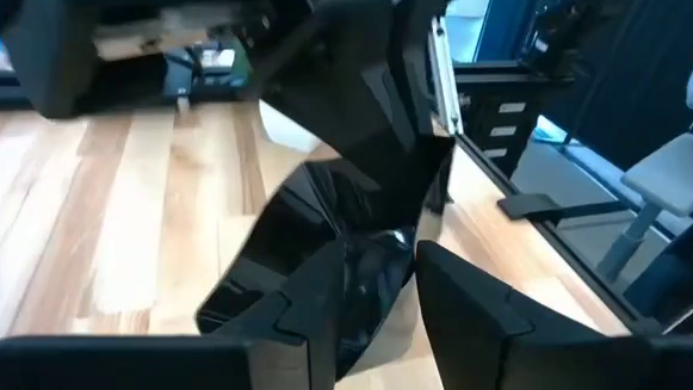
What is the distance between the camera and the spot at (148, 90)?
119 millimetres.
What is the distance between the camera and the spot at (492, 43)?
2847 millimetres.
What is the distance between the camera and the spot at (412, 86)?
139 millimetres.
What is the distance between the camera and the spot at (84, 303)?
250 millimetres.
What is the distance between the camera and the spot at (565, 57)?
591 millimetres.
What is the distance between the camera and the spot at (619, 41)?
1976 millimetres.
